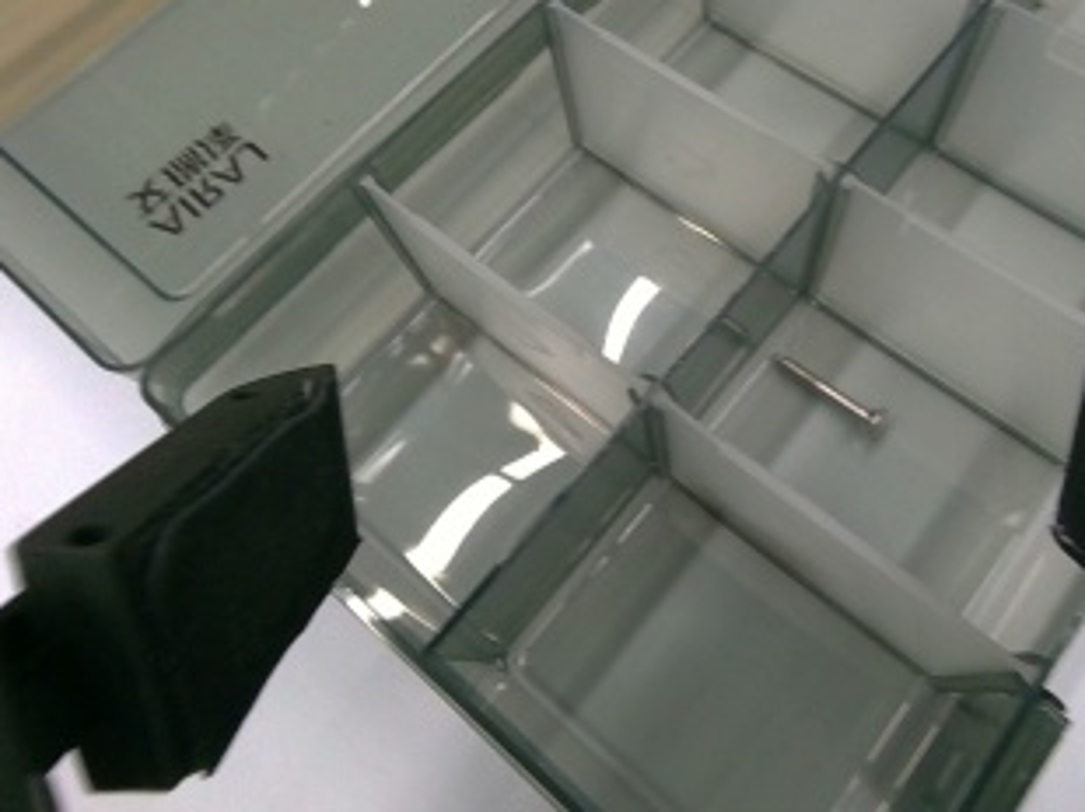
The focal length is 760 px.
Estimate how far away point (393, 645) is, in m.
0.103
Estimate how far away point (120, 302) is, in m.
0.171
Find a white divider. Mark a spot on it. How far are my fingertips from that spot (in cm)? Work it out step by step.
Where the fingertips would meet: pixel (725, 404), depth ≈ 11.2 cm
White divider: pixel (785, 523), depth ≈ 11.6 cm
Ahead = object depth - fingertip depth = 11.6 - 11.2 = 0.4 cm
Right of the fingertips ≈ 1.0 cm
Down from the fingertips ≈ 1.8 cm
Distance = √(ahead² + right² + down²) = √(0.4² + 1.0² + 1.8²) = 2.1 cm
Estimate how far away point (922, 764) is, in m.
0.128
